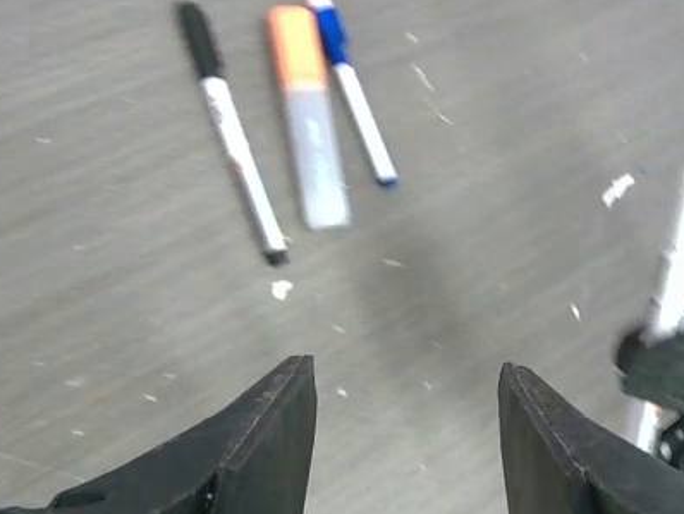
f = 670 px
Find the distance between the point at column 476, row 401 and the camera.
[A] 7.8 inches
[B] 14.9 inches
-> B
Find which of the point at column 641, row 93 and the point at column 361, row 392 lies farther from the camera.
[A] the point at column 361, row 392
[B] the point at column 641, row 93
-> B
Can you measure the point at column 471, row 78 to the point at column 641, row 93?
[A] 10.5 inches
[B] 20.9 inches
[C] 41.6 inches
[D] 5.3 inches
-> D
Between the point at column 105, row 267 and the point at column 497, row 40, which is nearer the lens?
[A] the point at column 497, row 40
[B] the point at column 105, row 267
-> B
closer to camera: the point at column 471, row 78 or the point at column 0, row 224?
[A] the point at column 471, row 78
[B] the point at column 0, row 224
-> B
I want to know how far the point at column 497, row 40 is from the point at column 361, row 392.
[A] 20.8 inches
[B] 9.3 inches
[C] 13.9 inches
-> B
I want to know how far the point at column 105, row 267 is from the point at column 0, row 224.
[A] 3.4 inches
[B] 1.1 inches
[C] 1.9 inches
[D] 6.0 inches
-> C
